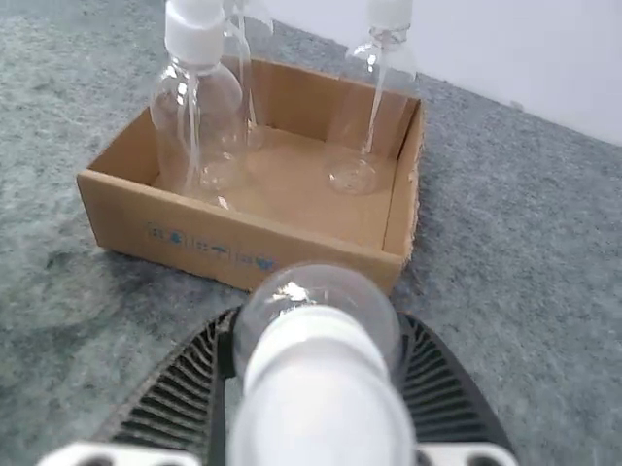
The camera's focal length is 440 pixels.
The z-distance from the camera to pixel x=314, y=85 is 30.7 cm.
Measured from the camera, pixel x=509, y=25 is 38.9 cm away.
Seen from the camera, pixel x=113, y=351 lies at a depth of 20.2 cm.
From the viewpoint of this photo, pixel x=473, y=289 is 26.0 cm away.
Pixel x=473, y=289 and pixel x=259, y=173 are 15.8 cm apart.
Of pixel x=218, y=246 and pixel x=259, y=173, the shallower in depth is pixel x=218, y=246.
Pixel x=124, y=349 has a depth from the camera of 20.4 cm.
